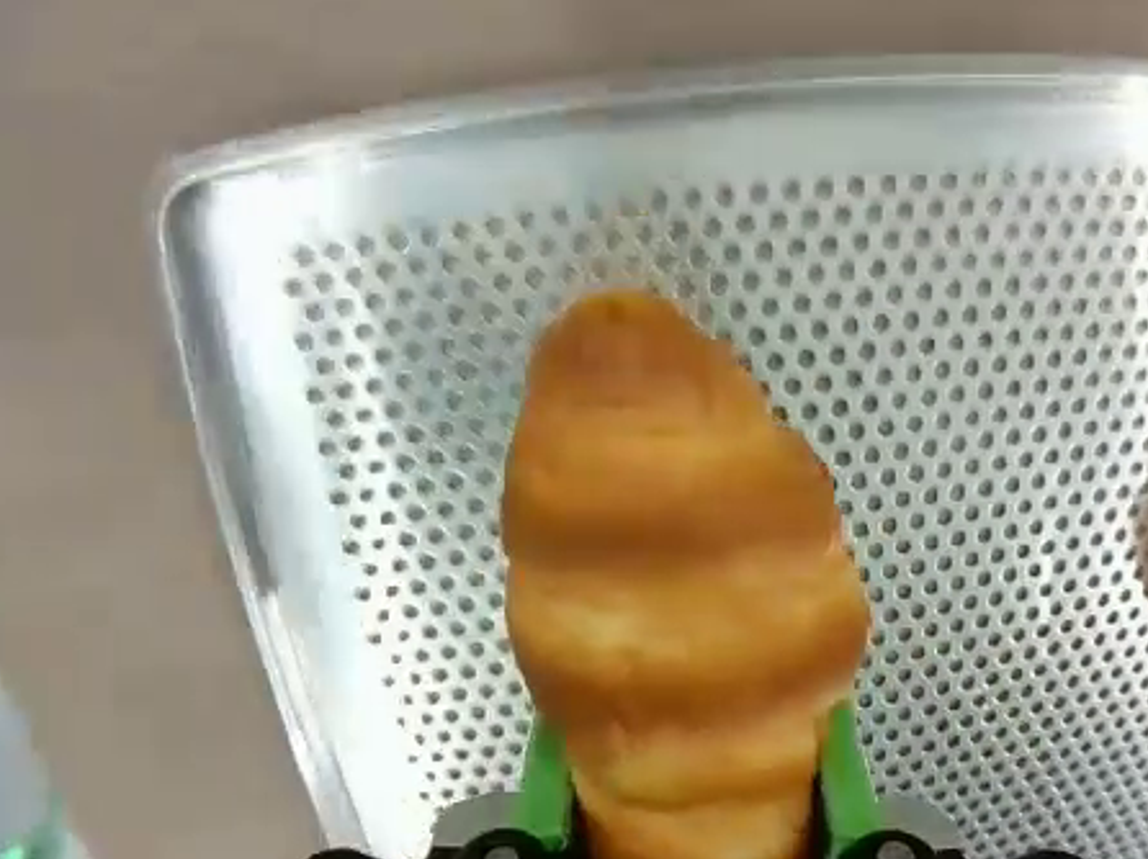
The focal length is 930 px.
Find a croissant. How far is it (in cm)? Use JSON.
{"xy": [685, 605], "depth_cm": 11.3}
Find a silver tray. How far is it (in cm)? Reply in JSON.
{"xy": [1002, 276], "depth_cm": 22.9}
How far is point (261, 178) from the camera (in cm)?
20.3
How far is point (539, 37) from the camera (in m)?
0.201
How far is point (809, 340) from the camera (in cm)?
23.1
